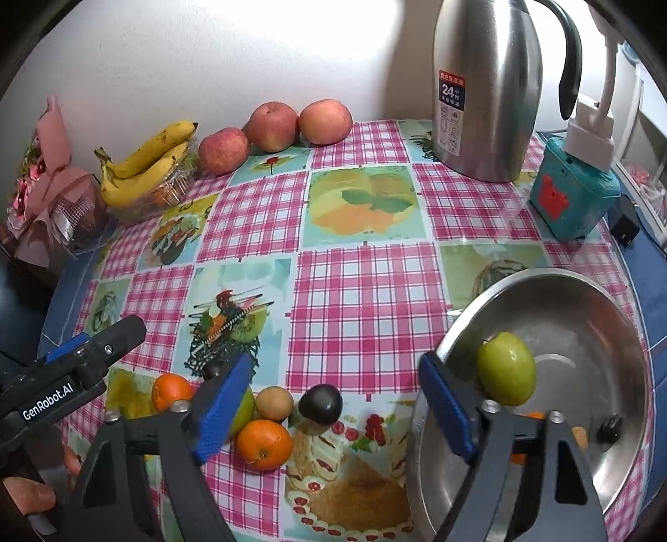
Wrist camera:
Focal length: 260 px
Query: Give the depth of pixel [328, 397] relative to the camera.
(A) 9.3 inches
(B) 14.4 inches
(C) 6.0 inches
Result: C
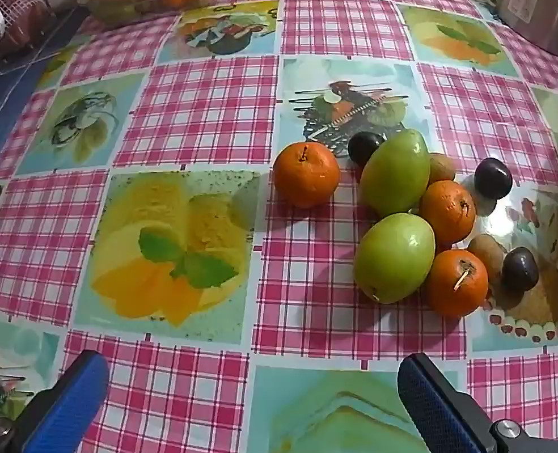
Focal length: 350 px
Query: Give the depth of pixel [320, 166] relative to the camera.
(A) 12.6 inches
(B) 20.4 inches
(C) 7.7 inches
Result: C
